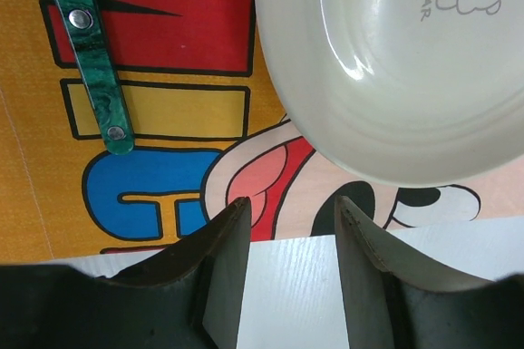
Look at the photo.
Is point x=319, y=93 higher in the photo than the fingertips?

Yes.

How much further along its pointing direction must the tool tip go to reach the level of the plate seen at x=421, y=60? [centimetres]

6.3cm.

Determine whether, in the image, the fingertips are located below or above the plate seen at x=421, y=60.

Below.

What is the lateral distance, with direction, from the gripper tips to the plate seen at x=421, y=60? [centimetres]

Right 6.1cm.

